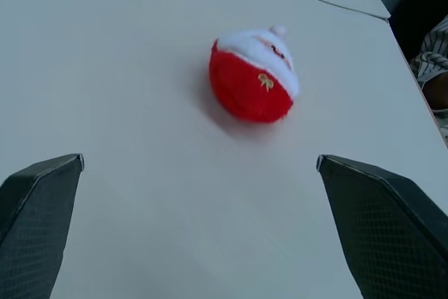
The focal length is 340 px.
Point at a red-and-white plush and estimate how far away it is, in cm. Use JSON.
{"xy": [254, 80], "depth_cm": 20.2}
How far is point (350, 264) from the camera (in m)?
0.09
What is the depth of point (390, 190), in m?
0.07
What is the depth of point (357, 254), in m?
0.08
